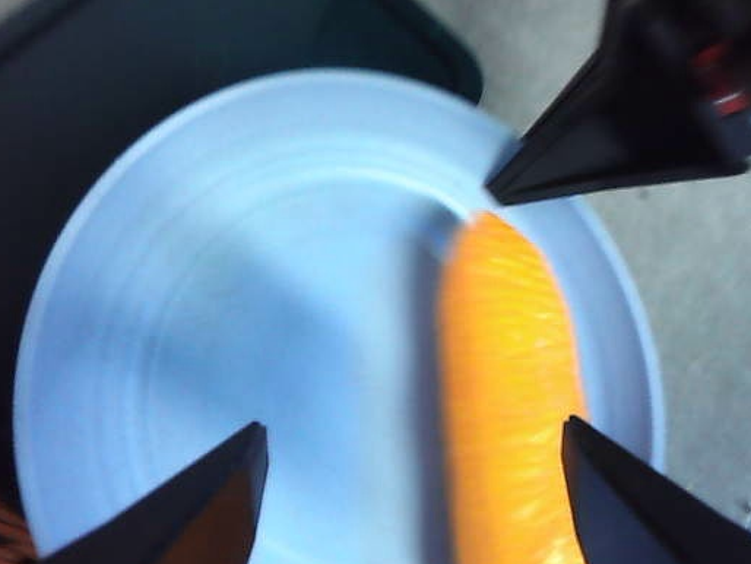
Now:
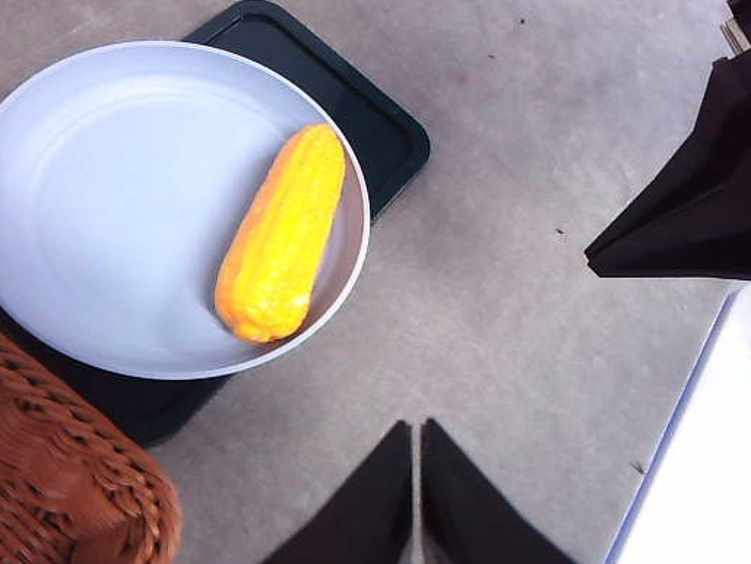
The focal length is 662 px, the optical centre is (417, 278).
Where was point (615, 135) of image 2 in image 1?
hidden
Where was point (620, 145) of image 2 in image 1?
hidden
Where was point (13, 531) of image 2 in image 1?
out of view
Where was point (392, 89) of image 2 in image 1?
out of view
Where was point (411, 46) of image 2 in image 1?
out of view
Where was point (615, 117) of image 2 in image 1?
hidden
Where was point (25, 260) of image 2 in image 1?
out of view
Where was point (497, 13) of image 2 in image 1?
out of view
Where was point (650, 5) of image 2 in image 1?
out of view
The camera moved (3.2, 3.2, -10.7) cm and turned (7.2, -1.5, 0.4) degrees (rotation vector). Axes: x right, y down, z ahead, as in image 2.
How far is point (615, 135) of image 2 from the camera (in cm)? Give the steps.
Match in image 1: hidden, so can't triangulate
Depth ≈ 52.8 cm
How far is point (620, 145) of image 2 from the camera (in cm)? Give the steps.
Match in image 1: hidden, so can't triangulate
Depth ≈ 52.5 cm
